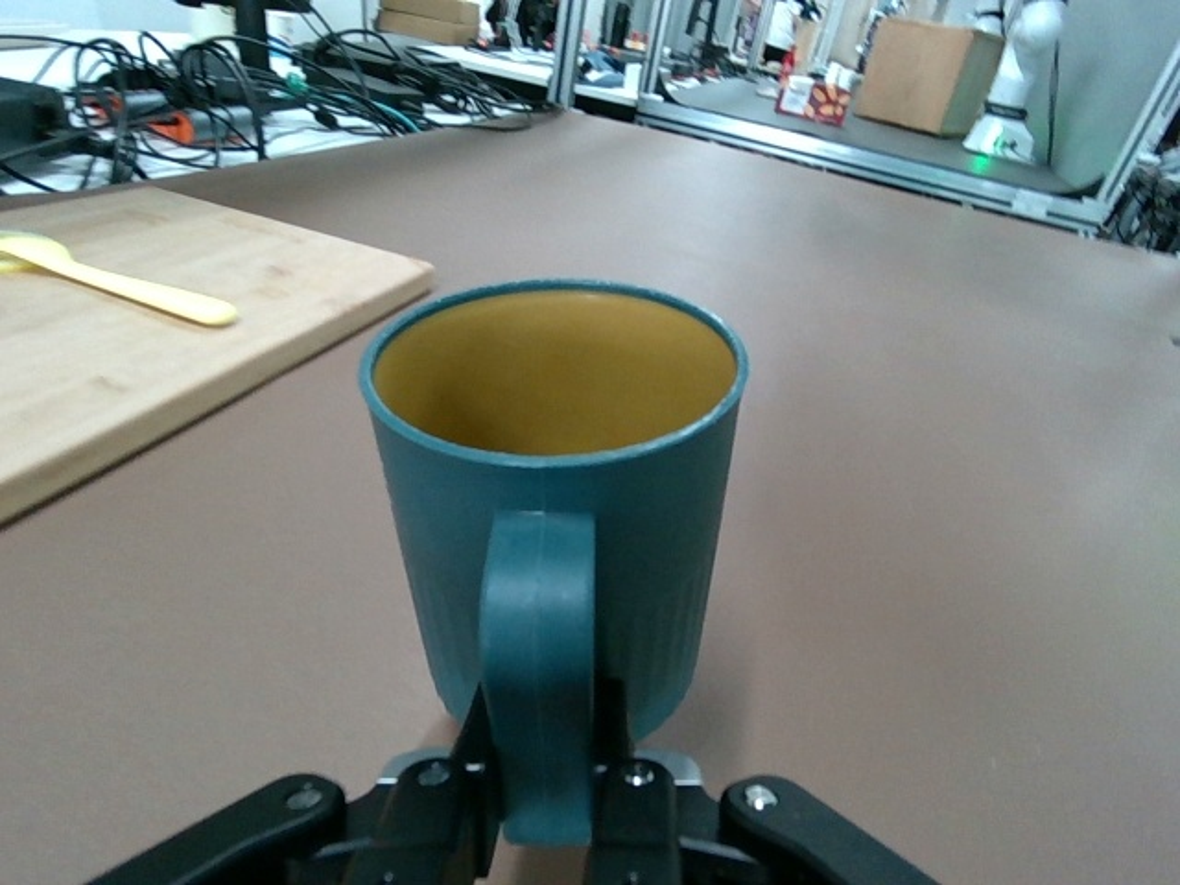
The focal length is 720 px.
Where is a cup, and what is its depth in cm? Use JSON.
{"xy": [555, 415], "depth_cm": 18.8}
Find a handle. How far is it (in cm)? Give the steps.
Pixel: (539, 572)
Opposite edges: (483, 678), (592, 678)
Span in the image = 592 - 483 = 109 px
Real span ≈ 1.7 cm
Distance from the camera = focal length * real span / span in the image = 720 * 1.7 / 109 = 11.2 cm
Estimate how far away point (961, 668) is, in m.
0.27
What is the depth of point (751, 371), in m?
0.47
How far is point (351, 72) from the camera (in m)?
1.06
